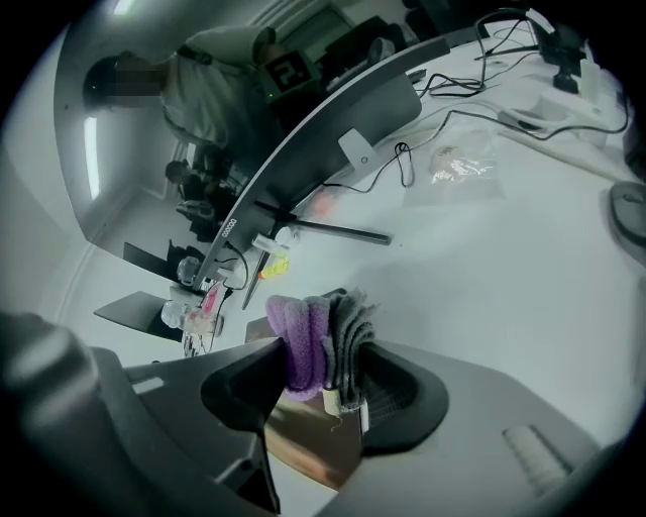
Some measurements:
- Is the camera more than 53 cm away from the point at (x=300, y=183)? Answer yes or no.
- no
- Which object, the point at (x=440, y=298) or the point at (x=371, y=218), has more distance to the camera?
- the point at (x=371, y=218)
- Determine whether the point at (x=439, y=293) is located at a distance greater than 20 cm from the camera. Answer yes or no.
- no
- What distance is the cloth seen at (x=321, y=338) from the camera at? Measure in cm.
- about 9.0 cm
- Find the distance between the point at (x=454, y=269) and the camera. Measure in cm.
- about 9.1 cm
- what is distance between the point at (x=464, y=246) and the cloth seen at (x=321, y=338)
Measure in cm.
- about 12.3 cm
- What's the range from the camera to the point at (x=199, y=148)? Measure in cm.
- about 10.6 cm
